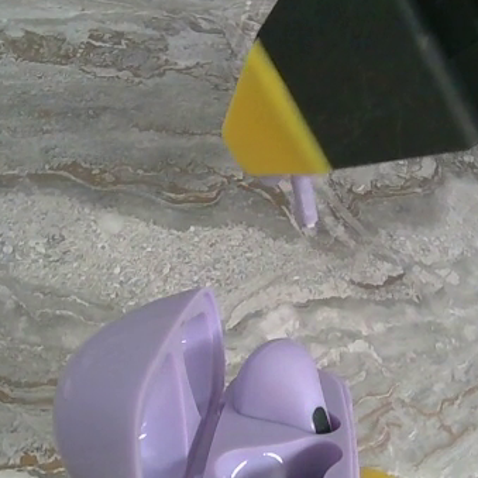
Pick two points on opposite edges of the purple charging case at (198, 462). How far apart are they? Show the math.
True size ~ 3.6 cm
Edge pixels: (65, 464), (357, 460)
Apparent size = sqrt((357 - 65)**2 + (464 - 460)**2) = 292 px
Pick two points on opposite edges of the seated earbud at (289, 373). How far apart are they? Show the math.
True size ~ 1.2 cm
Edge pixels: (277, 422), (297, 344)
Apparent size = sqrt((297 - 277)**2 + (422 - 344)**2) = 81 px
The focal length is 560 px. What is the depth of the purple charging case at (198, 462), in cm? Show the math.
Distance = focal length * true size / apparent size = 560 * 3.6 / 292 = 6.9 cm
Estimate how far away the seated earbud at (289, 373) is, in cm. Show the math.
Distance = focal length * true size / apparent size = 560 * 1.2 / 81 = 8.3 cm
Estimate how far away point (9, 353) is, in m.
0.210
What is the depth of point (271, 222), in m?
0.301
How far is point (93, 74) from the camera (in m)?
0.311
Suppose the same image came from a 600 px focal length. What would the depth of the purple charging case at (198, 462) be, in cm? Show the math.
Distance = focal length * true size / apparent size = 600 * 3.6 / 292 = 7.4 cm
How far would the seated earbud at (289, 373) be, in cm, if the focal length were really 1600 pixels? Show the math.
Distance = focal length * true size / apparent size = 1600 * 1.2 / 81 = 23.7 cm
